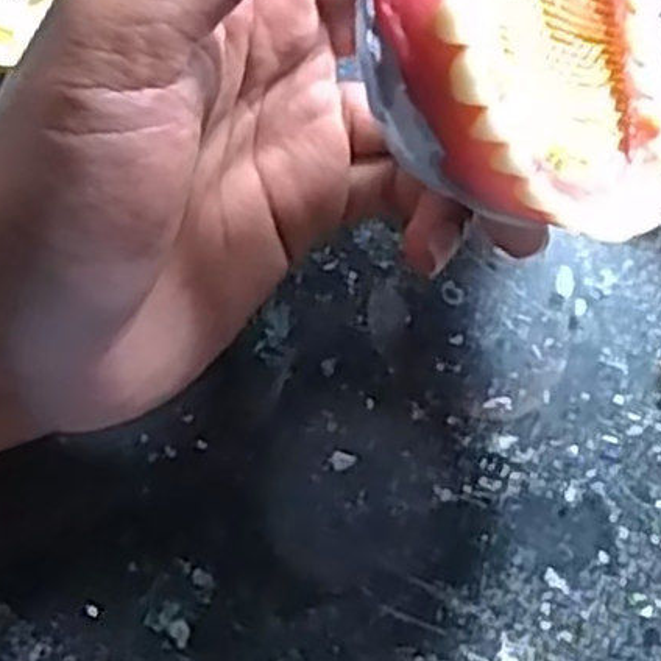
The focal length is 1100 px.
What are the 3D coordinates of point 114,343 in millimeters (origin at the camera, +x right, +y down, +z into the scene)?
(-38, 2, 199)

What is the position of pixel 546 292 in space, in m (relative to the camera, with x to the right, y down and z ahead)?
(0.052, -0.009, 0.262)

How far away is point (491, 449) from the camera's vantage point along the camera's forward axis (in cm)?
25.3

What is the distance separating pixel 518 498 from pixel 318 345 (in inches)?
2.23

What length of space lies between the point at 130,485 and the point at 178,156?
0.328 feet

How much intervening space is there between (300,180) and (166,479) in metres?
0.07

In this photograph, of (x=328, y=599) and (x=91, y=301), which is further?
(x=328, y=599)

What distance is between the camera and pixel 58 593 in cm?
25.1

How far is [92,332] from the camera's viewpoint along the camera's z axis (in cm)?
19.3

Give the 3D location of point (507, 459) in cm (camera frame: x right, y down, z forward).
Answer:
(4.0, 2.8, 25.2)

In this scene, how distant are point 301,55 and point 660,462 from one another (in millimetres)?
121

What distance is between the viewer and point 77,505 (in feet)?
0.84

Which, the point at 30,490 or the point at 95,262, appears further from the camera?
the point at 30,490

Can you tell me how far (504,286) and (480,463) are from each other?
0.04 metres

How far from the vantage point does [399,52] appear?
0.587 ft

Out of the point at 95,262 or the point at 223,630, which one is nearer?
the point at 95,262

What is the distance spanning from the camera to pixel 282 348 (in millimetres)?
260

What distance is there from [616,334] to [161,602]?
0.12 metres

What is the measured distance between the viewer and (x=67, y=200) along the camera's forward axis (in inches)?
6.68

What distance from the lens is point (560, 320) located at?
260mm

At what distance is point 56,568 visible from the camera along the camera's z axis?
253mm
